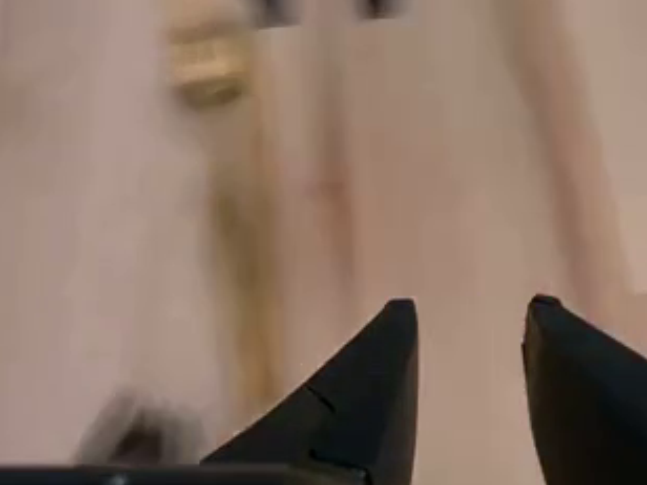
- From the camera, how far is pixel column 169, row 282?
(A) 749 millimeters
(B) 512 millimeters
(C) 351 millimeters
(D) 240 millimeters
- D
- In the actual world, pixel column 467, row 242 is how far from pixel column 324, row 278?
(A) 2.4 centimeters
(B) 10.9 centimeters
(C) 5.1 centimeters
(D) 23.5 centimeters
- C
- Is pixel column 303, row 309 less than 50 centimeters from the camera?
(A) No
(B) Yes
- B
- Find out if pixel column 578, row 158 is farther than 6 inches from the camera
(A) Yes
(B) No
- A
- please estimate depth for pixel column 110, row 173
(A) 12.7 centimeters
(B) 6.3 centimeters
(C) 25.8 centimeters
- C
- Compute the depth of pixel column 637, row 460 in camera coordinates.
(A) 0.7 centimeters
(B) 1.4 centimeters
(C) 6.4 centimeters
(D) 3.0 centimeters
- C
